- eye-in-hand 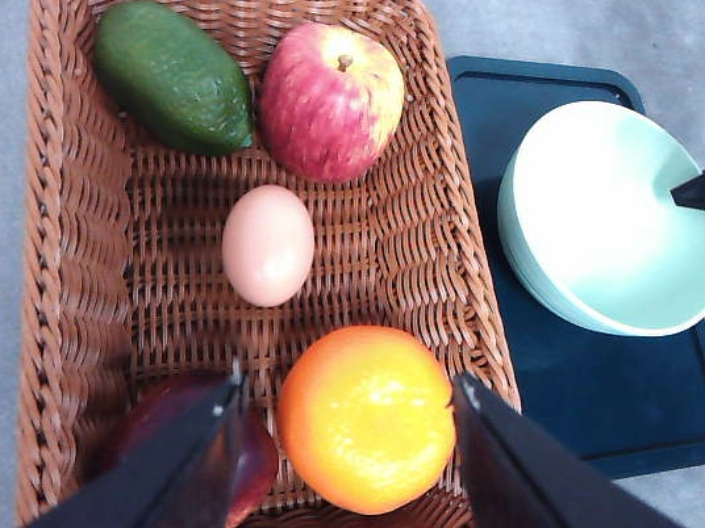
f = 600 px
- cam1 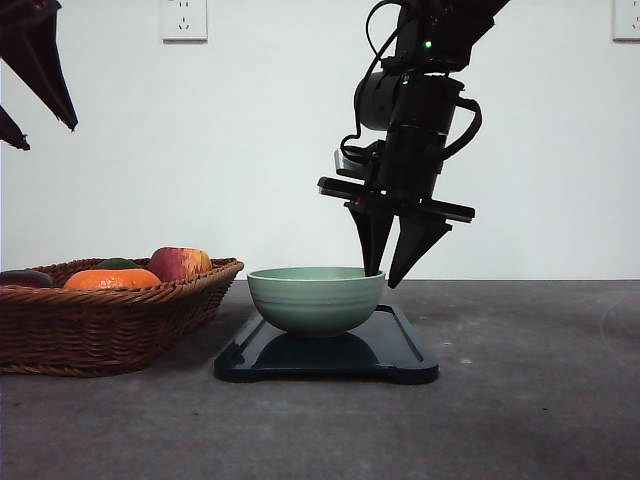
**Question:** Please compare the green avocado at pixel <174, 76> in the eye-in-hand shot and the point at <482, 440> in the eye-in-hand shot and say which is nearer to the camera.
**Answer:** The point at <482, 440> in the eye-in-hand shot.

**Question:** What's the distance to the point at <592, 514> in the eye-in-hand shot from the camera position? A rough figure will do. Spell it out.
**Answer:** Three inches.

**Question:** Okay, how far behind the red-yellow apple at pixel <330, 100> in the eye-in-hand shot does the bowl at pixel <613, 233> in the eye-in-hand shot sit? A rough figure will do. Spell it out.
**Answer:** Five inches.

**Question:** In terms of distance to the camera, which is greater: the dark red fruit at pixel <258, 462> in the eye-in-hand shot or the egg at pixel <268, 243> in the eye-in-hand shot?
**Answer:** The egg.

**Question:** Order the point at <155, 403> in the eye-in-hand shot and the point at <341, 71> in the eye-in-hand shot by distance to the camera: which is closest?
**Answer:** The point at <155, 403> in the eye-in-hand shot.

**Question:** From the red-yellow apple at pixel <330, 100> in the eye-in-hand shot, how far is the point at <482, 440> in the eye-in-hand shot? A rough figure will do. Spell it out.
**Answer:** Eight inches.

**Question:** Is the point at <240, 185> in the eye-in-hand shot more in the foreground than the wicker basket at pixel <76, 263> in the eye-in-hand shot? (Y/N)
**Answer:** N.

